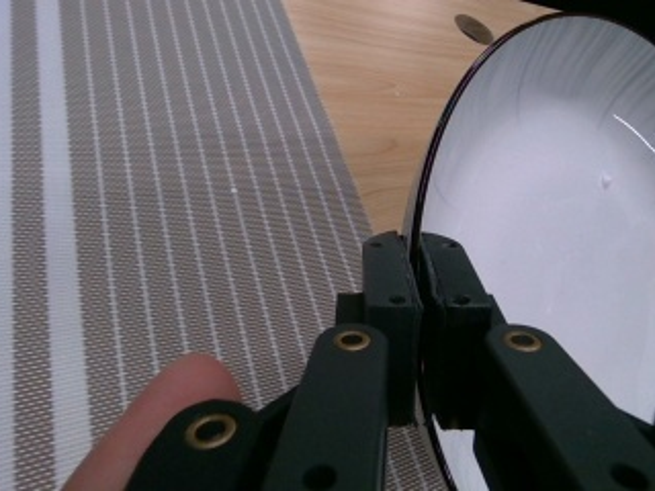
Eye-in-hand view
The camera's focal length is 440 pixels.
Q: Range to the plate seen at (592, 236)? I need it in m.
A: Approx. 0.167 metres
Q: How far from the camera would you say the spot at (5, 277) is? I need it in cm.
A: Approx. 19.2 centimetres
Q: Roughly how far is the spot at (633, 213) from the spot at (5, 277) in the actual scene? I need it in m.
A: Approx. 0.260 metres
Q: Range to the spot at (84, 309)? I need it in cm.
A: Approx. 19.4 centimetres
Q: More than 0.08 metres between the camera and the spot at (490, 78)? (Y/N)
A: Y
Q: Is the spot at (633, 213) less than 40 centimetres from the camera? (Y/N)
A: Y
